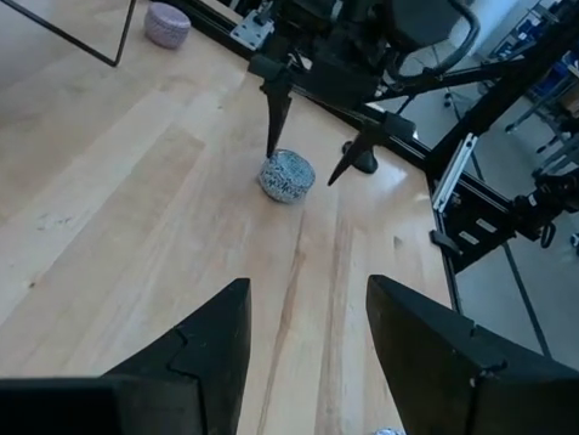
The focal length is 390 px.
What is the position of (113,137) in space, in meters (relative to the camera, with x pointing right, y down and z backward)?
(-0.183, -0.083, -0.399)

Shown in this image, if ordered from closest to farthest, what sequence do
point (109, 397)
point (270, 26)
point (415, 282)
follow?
point (109, 397) → point (415, 282) → point (270, 26)

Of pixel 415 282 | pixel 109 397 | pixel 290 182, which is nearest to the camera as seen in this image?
pixel 109 397

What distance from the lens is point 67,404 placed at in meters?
0.034

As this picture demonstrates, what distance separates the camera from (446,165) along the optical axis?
756 millimetres

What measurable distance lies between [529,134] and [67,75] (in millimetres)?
5910

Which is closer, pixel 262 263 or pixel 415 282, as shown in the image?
pixel 262 263

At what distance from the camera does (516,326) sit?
2379mm

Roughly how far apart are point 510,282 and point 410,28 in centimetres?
282.9

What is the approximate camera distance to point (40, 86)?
0.391m

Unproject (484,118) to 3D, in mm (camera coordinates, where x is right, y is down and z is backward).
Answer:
(340, -173, -701)

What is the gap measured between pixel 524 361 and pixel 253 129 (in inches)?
20.37

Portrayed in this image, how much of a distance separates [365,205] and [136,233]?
34.4 centimetres

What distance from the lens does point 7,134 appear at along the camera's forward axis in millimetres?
333

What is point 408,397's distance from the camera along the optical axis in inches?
3.25

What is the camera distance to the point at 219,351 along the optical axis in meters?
0.067

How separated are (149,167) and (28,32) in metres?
0.227

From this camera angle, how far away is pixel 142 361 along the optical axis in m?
0.061

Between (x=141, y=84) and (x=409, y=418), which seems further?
(x=141, y=84)

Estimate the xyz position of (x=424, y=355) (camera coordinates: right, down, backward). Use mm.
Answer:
(25, 26, -75)

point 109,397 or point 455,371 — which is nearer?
point 109,397

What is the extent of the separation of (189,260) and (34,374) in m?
0.148

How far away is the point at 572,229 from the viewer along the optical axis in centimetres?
397.2
